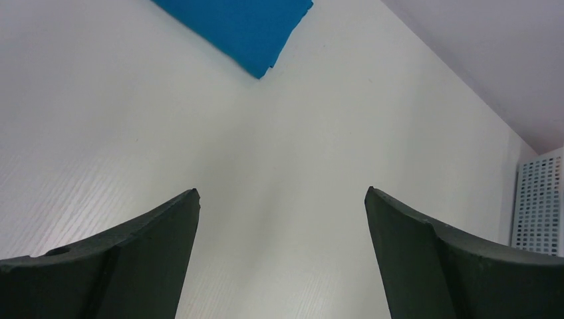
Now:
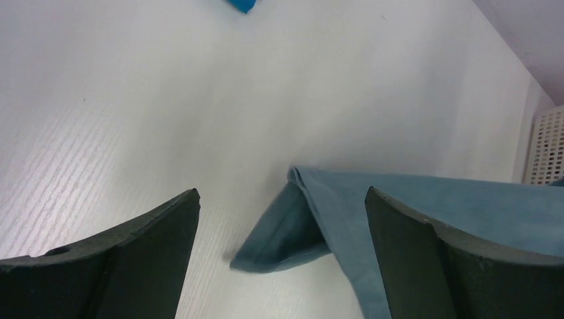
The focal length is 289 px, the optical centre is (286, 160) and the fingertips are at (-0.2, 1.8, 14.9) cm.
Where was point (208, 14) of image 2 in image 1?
[232, 80]
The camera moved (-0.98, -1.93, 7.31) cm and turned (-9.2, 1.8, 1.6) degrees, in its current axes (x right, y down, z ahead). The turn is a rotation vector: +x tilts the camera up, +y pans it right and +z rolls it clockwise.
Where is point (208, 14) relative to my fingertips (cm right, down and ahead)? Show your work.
Same point in image 1: (232, 80)
Lens distortion: small, but the parallax is too slight for a reliable depth
Estimated depth ≈ 29.1 cm
Right of the camera ≈ -8.0 cm
Down from the camera ≈ -14.9 cm
Offset = (right, down, depth) - fingertips = (-8.0, -14.9, 29.1) - (-0.2, 1.8, 14.9) = (-7.8, -16.7, 14.2) cm
Between the fingers? no
